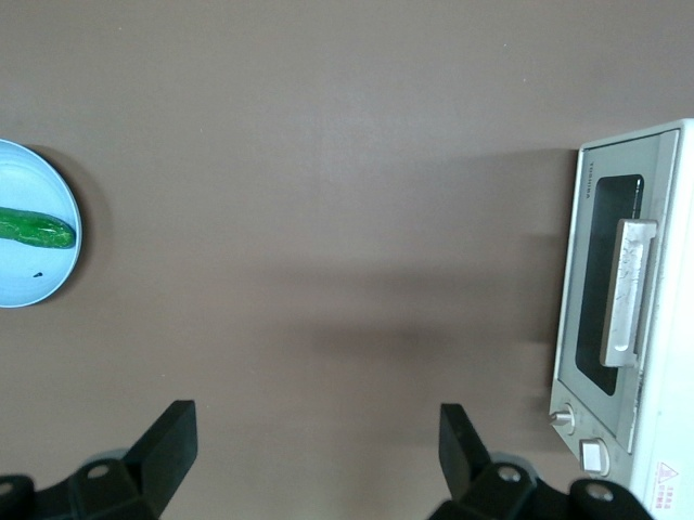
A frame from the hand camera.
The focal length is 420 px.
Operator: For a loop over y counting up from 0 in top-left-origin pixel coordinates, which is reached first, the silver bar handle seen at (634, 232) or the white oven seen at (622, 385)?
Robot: the silver bar handle
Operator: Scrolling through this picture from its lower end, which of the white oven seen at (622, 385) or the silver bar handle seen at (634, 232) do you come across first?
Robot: the white oven
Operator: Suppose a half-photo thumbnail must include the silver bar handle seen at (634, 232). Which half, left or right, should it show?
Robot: right
